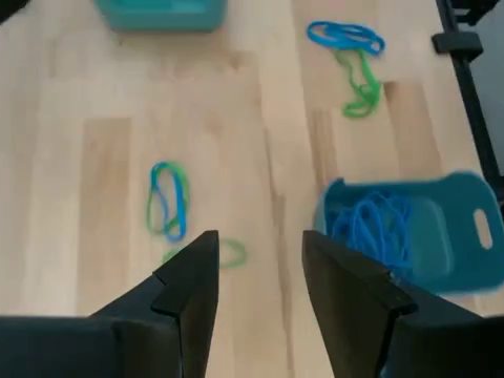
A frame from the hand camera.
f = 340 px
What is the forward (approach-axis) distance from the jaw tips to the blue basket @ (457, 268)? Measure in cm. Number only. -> 17.9
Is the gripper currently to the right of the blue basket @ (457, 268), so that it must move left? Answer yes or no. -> No.
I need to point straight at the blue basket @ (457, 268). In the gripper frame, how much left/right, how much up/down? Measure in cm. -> right: 20.3, then down: 12.0
